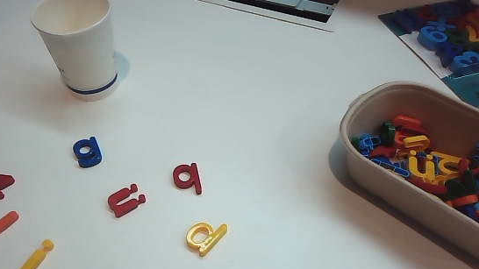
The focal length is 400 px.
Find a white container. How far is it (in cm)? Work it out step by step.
Position in the image: (72, 19)
Endpoints: (53, 59), (111, 28)
Size in pixels = sqrt((111 - 53)^2 + (59 - 28)^2) = 66 px
Actual size: about 6.1 cm
Distance = focal length * actual size / size in pixels = 400 * 6.1 / 66 = 37.0 cm
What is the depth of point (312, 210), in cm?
32.9
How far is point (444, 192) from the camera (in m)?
0.309
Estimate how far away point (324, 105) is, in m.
0.405
